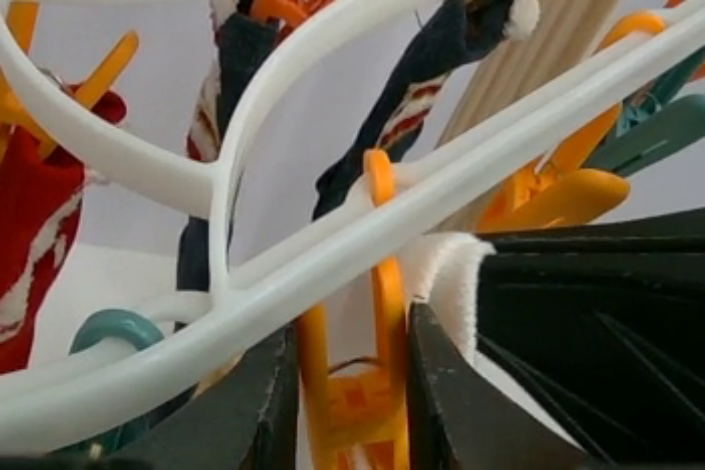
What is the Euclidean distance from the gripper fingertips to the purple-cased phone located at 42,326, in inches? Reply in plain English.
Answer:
I can't answer that: there isn't a purple-cased phone in the photo.
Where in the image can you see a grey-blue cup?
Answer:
I can't see the grey-blue cup here.
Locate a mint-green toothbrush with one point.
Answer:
This photo doesn't show any mint-green toothbrush.
